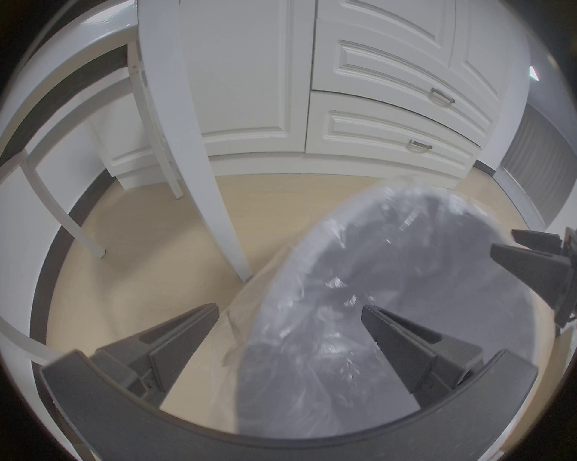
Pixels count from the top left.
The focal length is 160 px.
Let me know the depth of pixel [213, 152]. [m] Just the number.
0.426
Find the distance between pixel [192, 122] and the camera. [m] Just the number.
0.082
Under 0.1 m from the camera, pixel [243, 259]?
No.
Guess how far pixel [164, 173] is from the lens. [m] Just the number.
0.358
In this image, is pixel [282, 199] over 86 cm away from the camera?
No.
